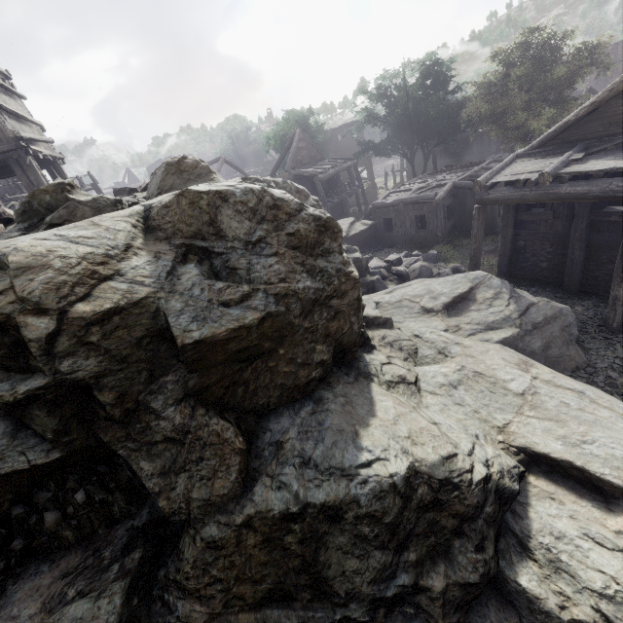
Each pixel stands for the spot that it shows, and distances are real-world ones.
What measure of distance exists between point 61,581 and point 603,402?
8798 mm

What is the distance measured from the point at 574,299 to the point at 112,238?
46.5ft

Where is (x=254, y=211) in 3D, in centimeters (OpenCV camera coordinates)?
(-87, -153, 476)

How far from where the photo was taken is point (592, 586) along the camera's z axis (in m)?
3.71

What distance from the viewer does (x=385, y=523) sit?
3.80 metres

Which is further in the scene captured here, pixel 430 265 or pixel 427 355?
pixel 430 265

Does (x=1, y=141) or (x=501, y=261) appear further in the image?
(x=501, y=261)

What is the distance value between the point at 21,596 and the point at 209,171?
6294mm

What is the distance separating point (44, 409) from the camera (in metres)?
3.17

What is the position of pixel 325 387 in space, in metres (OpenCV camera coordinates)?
(0.25, 1.34, 5.45)

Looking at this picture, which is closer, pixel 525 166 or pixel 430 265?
pixel 525 166

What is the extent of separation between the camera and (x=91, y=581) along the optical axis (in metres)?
3.43

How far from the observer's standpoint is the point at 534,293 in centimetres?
1222

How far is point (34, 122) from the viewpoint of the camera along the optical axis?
12.6 meters

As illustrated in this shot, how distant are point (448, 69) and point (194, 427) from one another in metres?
38.3

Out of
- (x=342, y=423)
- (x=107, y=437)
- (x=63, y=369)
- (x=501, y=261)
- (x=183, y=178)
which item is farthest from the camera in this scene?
(x=501, y=261)

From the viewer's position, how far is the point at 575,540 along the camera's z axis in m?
4.08

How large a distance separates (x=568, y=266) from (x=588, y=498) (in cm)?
1000

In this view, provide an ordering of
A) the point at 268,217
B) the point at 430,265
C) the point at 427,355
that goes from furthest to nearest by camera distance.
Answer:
1. the point at 430,265
2. the point at 427,355
3. the point at 268,217

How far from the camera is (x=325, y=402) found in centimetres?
502

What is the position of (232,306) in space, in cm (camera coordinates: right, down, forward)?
(-103, -7, 403)

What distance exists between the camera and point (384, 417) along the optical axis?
15.6 feet

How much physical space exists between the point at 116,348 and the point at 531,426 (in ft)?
21.3
